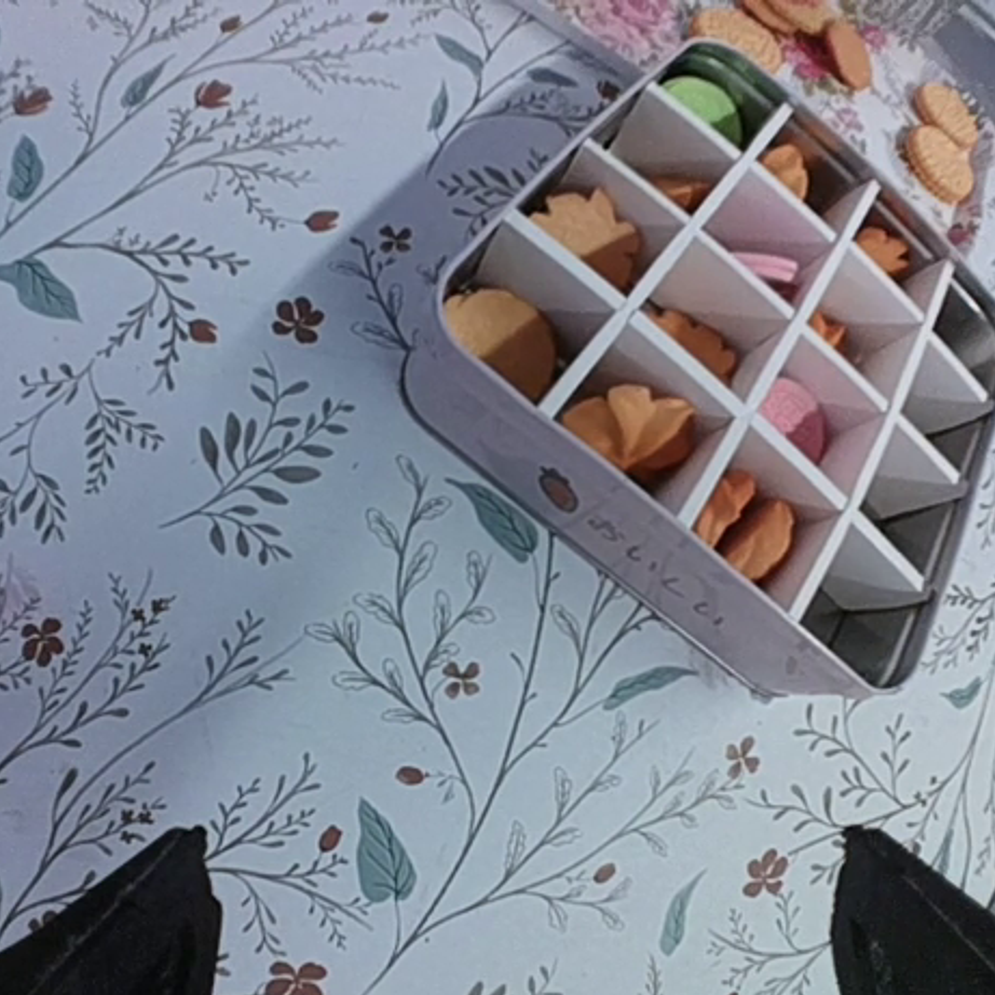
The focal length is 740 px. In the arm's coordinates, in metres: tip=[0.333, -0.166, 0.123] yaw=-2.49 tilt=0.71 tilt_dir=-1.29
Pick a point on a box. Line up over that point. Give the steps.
Box: at (842, 614)
Where the gripper would land: (404, 766)
Offset right in the picture ≈ 0.156 m
Offset up in the picture ≈ 0.045 m
Picture right, in the arm's axes = (cos(yaw), sin(yaw)) = (cos(-2.49), sin(-2.49)) = (-0.795, -0.606)
Picture up, in the arm's axes = (-sin(yaw), cos(yaw)) = (0.606, -0.795)
Move = offset right · picture right + offset up · picture up = 0.156 · (-0.795, -0.606) + 0.045 · (0.606, -0.795) = (-0.097, -0.130) m
Target = tip + move = (0.333, -0.166) + (-0.097, -0.130) = (0.236, -0.296) m
Distance to move = √((-0.097)² + (-0.130)²) = 0.162 m
Lined up before moving (within 0.02 m)? 0.162 ≥ 0.02, so no
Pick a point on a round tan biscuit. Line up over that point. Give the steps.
Round tan biscuit: at (939, 162)
Where the gripper would land: (404, 766)
Offset right in the picture ≈ 0.273 m
Offset up in the picture ≈ 0.284 m
Picture right, in the arm's axes = (cos(yaw), sin(yaw)) = (cos(-2.49), sin(-2.49)) = (-0.795, -0.606)
Picture up, in the arm's axes = (-sin(yaw), cos(yaw)) = (0.606, -0.795)
Move = offset right · picture right + offset up · picture up = 0.273 · (-0.795, -0.606) + 0.284 · (0.606, -0.795) = (-0.045, -0.391) m
Target = tip + move = (0.333, -0.166) + (-0.045, -0.391) = (0.288, -0.557) m
Distance to move = √((-0.045)² + (-0.391)²) = 0.394 m
Lined up before moving (within 0.02 m)? 0.394 ≥ 0.02, so no
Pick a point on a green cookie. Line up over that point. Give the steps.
Green cookie: at (698, 96)
Where the gripper would land: (404, 766)
Offset right in the picture ≈ 0.098 m
Offset up in the picture ≈ 0.239 m
Picture right, in the arm's axes = (cos(yaw), sin(yaw)) = (cos(-2.49), sin(-2.49)) = (-0.795, -0.606)
Picture up, in the arm's axes = (-sin(yaw), cos(yaw)) = (0.606, -0.795)
Move = offset right · picture right + offset up · picture up = 0.098 · (-0.795, -0.606) + 0.239 · (0.606, -0.795) = (0.067, -0.249) m
Target = tip + move = (0.333, -0.166) + (0.067, -0.249) = (0.400, -0.415) m
Distance to move = √(0.067² + (-0.249)²) = 0.258 m
Lined up before moving (within 0.02 m)? 0.258 ≥ 0.02, so no
